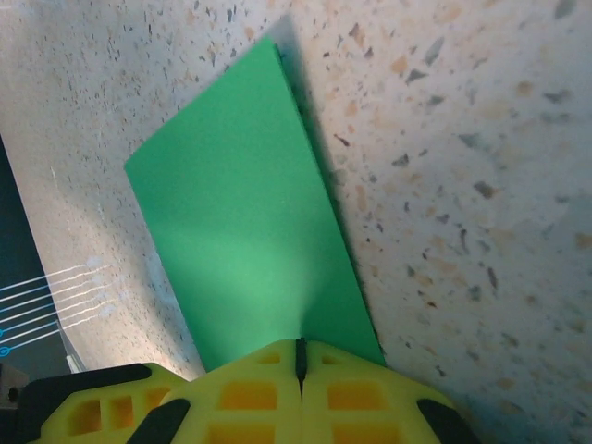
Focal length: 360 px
How far from the camera would you say pixel (536, 414) is?
(A) 5.5 cm
(B) 9.7 cm
Answer: A
What is the distance between the camera and pixel (324, 378)?
(A) 31.9 cm
(B) 6.9 cm
(C) 14.9 cm
(D) 68.5 cm
Answer: B
Measure how far pixel (109, 397) and pixel (191, 386) are from each other.
(A) 12.4 cm
(B) 7.7 cm
Answer: B
how far is pixel (361, 396) from pixel (536, 414) in real life
(A) 2.9 cm
(B) 1.2 cm
(C) 1.9 cm
Answer: A
